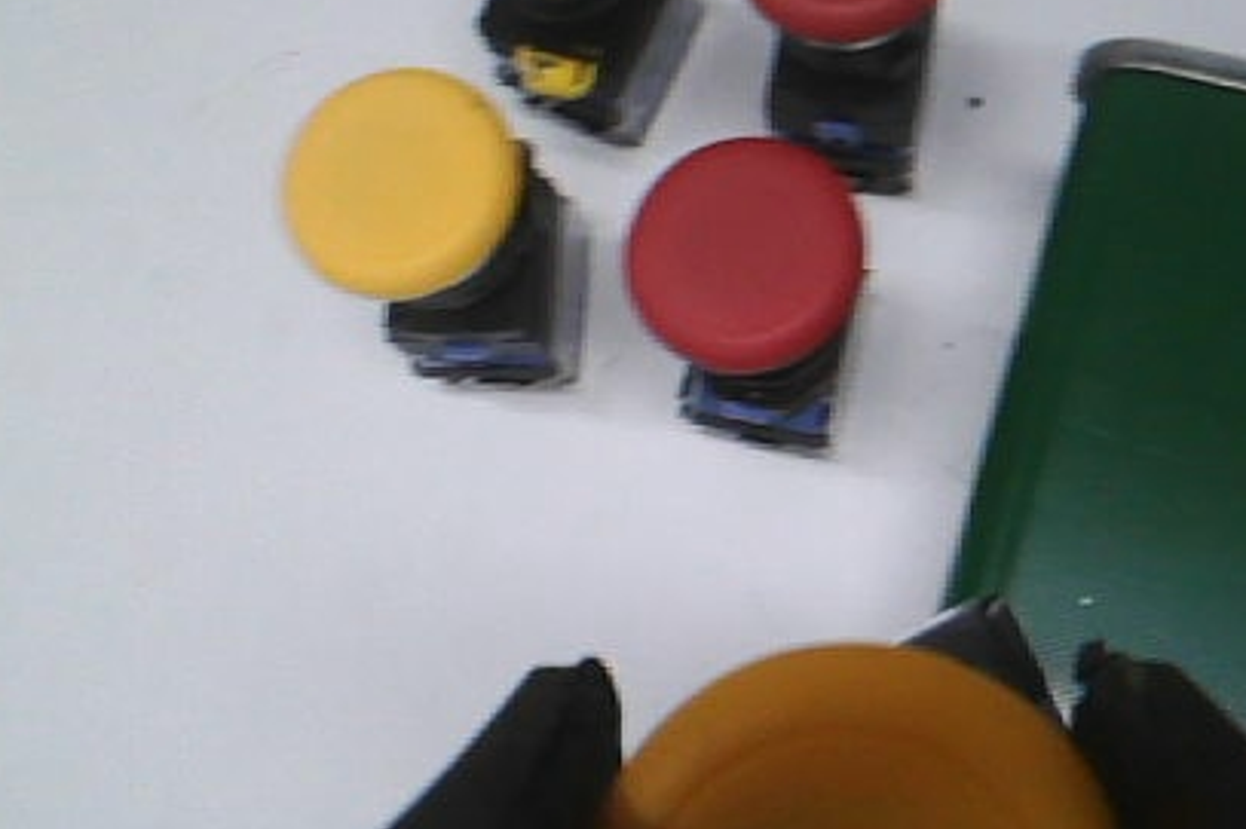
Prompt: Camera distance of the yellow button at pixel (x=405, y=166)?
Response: roughly 241 mm

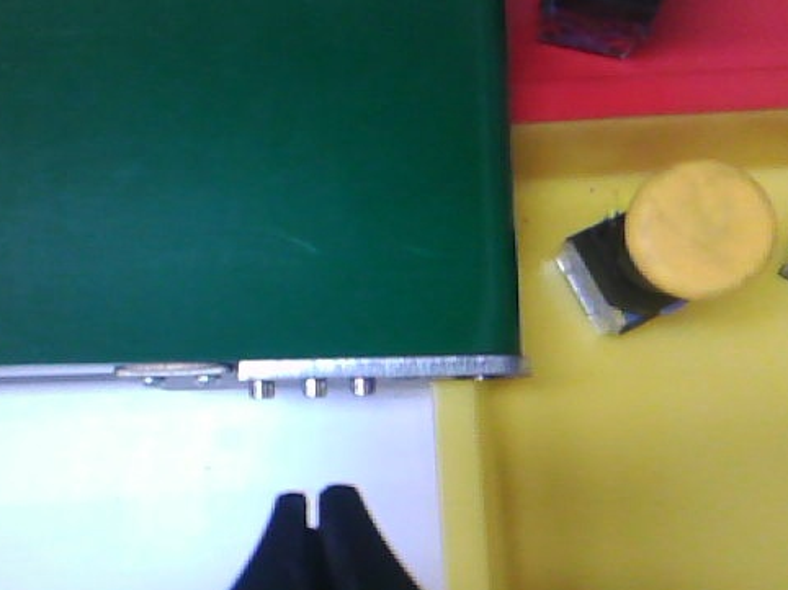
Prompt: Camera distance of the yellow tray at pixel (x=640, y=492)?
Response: roughly 282 mm

